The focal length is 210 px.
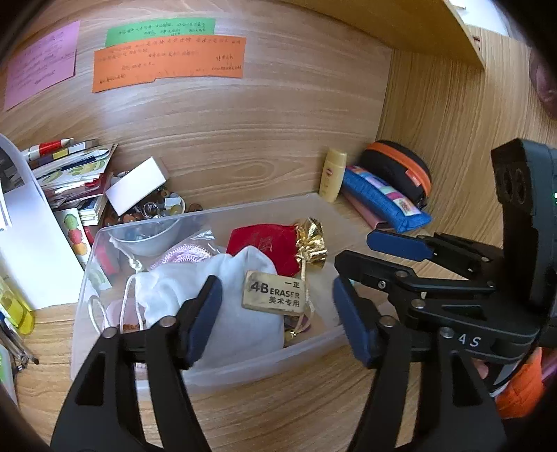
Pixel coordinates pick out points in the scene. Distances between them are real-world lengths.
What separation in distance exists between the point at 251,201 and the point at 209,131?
143 mm

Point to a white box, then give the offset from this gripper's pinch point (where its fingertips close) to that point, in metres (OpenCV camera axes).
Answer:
(136,184), offset (-0.154, -0.078, 0.064)

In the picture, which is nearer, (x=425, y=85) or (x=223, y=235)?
(x=223, y=235)

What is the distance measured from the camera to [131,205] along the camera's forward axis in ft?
0.652

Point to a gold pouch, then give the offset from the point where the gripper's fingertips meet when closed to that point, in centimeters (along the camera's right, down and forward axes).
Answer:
(312, 243), offset (2.7, -1.9, 3.5)

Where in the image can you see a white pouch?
(223,313)

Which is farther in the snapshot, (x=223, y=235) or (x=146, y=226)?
(x=223, y=235)

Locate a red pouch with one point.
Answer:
[265, 247]

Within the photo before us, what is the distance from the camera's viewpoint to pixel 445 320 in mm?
62

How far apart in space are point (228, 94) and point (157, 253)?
0.750 ft

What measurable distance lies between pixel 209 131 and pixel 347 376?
0.337m

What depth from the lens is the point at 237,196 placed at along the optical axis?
35.3cm

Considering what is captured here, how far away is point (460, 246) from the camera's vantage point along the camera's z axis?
0.417 ft

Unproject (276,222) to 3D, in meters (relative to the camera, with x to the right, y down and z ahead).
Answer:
(-0.001, -0.003, 0.255)

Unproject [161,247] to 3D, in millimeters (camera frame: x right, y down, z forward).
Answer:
(-130, 26, 214)

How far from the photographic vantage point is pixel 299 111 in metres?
0.318

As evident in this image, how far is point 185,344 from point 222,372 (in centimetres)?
4.5

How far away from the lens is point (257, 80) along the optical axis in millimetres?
257

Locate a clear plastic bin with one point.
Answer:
[87,278]

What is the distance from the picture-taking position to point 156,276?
0.334ft

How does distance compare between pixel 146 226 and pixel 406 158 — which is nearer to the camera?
pixel 146 226

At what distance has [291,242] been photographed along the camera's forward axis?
6.54 inches
